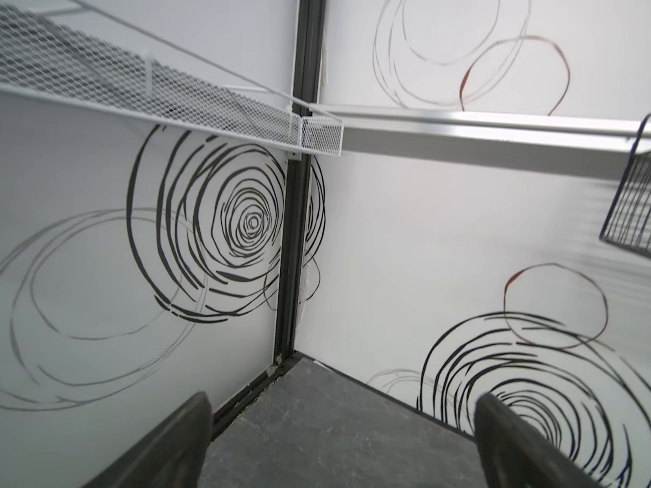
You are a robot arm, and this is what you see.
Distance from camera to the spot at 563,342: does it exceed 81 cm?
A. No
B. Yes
A
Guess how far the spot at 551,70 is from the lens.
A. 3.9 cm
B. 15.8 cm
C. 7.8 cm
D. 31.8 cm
D
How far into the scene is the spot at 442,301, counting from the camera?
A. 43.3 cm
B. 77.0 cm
A
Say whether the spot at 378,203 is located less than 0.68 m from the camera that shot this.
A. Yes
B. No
A
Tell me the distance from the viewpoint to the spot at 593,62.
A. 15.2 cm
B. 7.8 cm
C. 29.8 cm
C
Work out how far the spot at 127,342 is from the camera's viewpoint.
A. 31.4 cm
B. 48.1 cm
A
